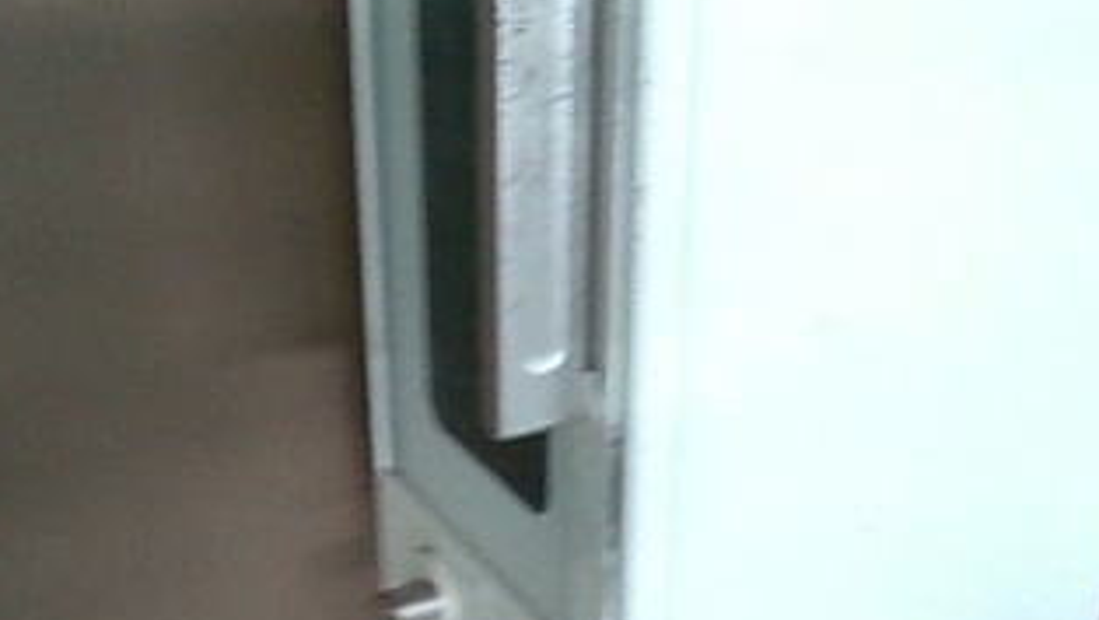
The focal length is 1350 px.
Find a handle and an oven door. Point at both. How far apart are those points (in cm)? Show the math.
Handle: at (530, 131), depth ~ 30.1 cm
Oven door: at (446, 33), depth ~ 38.7 cm
Gap in the image plane ~ 5.8 cm
Depth gap = 38.7 - 30.1 = 8.6 cm
Straight-line distance = sqrt(gap in the image plane**2 + depth gap**2) = sqrt(5.8**2 + 8.6**2) = 10.4 cm
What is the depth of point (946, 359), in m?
0.382
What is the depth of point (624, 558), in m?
0.353
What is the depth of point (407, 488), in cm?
48.5
